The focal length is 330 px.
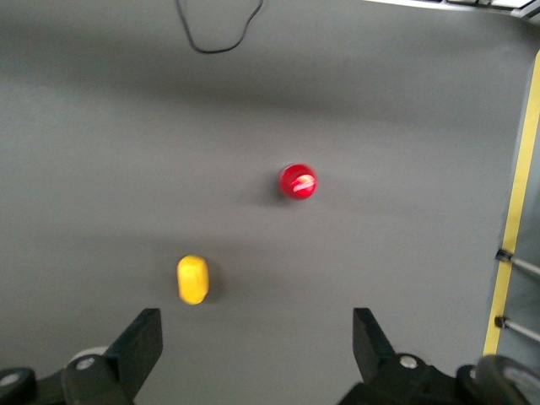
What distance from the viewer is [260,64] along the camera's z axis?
53.9 centimetres

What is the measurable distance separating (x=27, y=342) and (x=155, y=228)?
314 mm

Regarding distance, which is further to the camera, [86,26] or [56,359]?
[56,359]

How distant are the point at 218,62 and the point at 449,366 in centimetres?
68.6

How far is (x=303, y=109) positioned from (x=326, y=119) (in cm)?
4.4

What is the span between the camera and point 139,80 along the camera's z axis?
0.537m

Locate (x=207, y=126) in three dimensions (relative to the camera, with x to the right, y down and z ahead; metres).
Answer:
(-0.112, -0.129, 0.547)

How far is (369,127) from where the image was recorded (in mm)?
554

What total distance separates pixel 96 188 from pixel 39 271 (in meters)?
0.181

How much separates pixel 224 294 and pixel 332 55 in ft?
1.481

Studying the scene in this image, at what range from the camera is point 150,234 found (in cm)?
56.3

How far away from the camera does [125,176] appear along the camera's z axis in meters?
0.552

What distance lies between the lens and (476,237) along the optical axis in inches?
22.77

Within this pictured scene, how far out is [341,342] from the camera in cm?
59.0

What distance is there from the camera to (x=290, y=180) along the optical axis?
1.290ft

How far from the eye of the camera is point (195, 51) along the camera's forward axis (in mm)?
534

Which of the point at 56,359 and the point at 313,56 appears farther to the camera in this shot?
the point at 56,359

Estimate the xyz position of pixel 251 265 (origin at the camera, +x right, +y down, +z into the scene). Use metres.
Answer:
(-0.040, 0.110, 0.572)

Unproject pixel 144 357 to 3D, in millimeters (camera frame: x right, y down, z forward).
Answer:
(-49, 58, 122)

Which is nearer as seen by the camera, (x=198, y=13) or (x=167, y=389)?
(x=198, y=13)

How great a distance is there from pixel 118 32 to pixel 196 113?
0.593 feet
